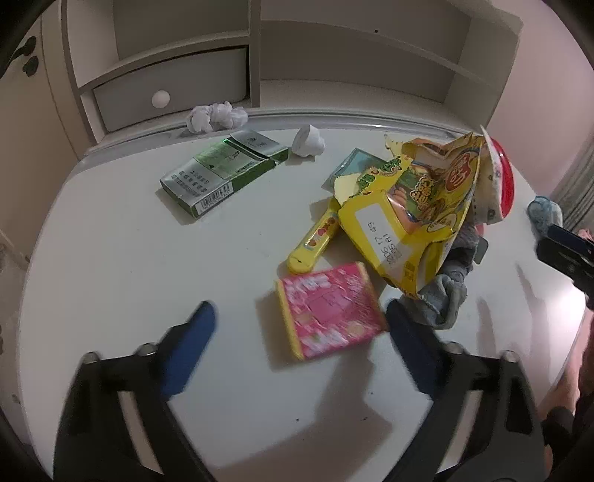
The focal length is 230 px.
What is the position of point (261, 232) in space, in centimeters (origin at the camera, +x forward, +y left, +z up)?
(15.6, 2.4, 0.6)

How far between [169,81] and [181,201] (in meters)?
0.201

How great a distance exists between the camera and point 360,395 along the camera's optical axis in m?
0.102

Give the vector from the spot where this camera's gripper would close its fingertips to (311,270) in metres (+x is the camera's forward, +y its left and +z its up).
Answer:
(0.007, -0.008, 0.017)

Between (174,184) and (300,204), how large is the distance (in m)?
0.103

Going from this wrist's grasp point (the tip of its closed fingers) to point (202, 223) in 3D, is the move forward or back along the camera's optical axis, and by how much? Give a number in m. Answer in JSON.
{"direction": "forward", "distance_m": 0.026}

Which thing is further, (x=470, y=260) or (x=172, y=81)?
(x=172, y=81)

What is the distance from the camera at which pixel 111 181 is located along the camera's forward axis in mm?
177

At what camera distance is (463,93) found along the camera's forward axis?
13.97 inches

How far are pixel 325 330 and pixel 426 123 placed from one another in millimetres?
377

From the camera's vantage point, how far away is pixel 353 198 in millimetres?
140

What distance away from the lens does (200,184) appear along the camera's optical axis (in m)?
0.161

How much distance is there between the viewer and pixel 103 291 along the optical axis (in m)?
0.117

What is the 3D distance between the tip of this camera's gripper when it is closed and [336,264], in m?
0.036

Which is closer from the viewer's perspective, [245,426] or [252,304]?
[245,426]

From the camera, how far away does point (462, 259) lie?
0.119 metres

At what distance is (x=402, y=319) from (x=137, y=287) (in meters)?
0.159

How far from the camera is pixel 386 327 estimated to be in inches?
4.16

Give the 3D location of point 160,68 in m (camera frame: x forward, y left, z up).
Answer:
(0.186, 0.173, 0.218)

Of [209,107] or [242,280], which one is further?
[209,107]

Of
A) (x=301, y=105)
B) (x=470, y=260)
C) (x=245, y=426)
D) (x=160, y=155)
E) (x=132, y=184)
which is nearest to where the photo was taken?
(x=245, y=426)

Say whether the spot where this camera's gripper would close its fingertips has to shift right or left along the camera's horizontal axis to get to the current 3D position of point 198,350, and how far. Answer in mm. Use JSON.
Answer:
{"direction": "left", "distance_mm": 45}

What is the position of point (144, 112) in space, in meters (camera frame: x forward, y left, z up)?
(0.230, 0.215, 0.181)

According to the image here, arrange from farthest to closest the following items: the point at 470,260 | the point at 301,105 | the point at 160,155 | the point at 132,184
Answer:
the point at 301,105
the point at 160,155
the point at 132,184
the point at 470,260

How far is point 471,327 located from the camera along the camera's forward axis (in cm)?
12.4

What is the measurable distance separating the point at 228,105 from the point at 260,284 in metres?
0.203

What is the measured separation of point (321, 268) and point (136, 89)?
12.69 inches
